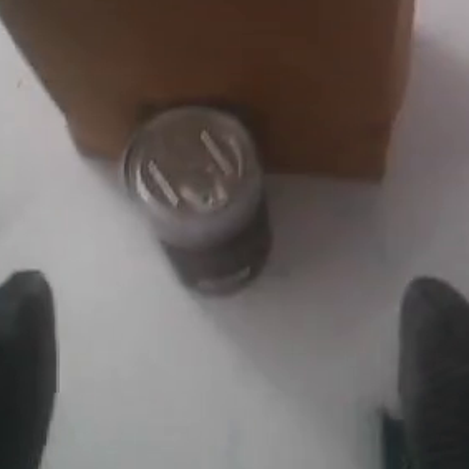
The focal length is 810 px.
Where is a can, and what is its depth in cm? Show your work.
Location: (198, 191)
Endpoints: (153, 229), (258, 163)
Span in pixels = sqrt((258 - 153)**2 + (229 - 163)**2) = 124 px
Real span ~ 6.3 cm
Depth = focal length * real span / span in pixels = 810 * 6.3 / 124 = 41.2 cm
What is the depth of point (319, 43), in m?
0.383
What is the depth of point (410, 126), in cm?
55.5
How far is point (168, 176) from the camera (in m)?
0.416
